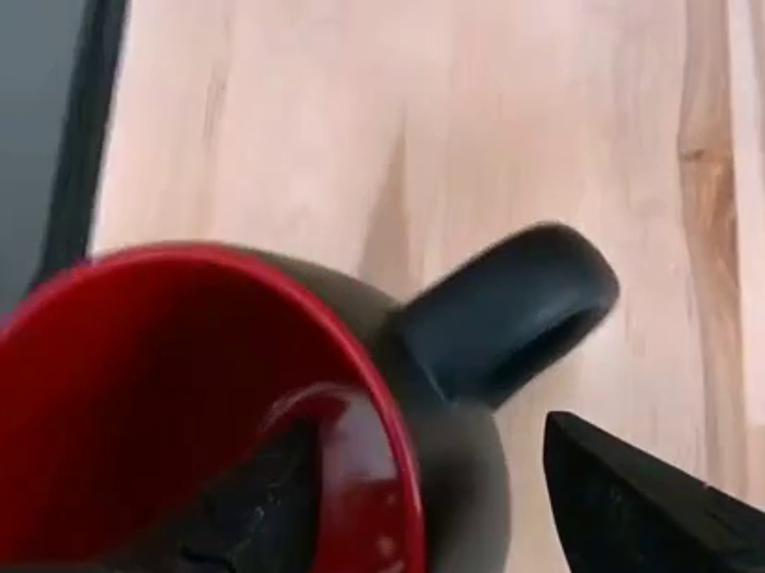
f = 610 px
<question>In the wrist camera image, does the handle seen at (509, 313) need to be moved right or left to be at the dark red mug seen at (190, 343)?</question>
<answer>left</answer>
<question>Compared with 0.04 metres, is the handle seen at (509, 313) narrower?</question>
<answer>yes</answer>
